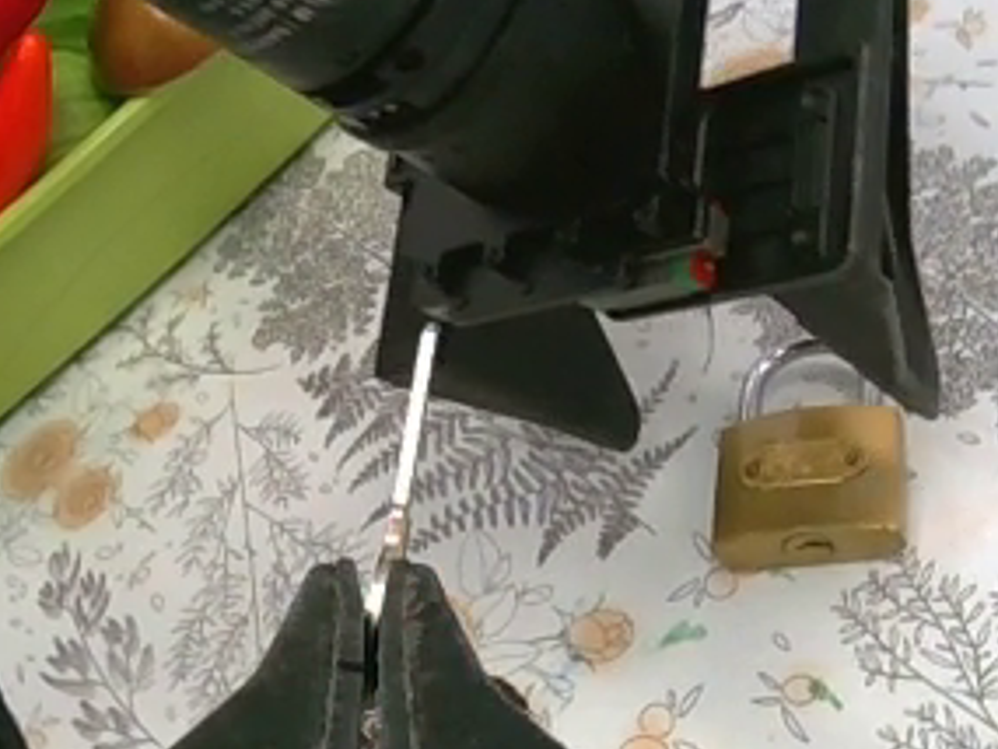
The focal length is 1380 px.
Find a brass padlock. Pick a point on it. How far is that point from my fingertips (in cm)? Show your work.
Where the fingertips would meet: at (377, 598), depth ~ 14.9 cm
Brass padlock: at (814, 477), depth ~ 35.0 cm
Ahead = object depth - fingertip depth = 35.0 - 14.9 = 20.1 cm
Right of the fingertips ~ 10.9 cm
Down from the fingertips ~ -0.5 cm
Total distance = sqrt(ahead**2 + right**2 + down**2) = sqrt(20.1**2 + 10.9**2 + (-0.5)**2) = 22.9 cm
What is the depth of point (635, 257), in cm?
27.4
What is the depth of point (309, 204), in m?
0.570
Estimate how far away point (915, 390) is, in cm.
30.6
